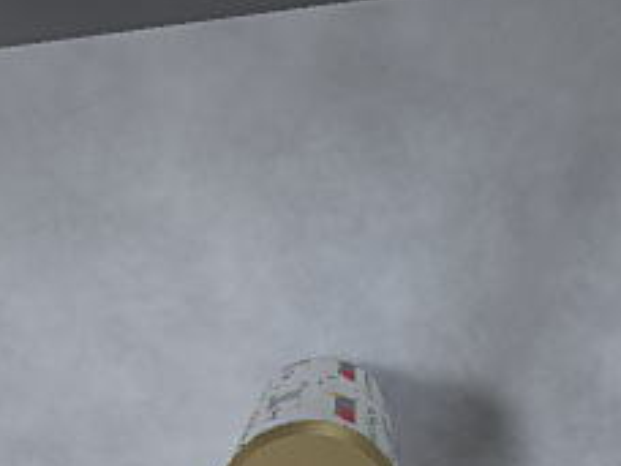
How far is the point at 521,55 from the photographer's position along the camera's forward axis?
13.25 inches

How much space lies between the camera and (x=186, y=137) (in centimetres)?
35.1

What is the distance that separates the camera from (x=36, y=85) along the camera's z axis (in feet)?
1.166

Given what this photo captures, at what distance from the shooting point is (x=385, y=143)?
1.128ft

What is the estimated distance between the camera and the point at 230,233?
35.2 cm

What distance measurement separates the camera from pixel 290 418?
0.823 ft

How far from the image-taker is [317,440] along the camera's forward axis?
9.51 inches

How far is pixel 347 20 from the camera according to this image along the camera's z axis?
34.2cm
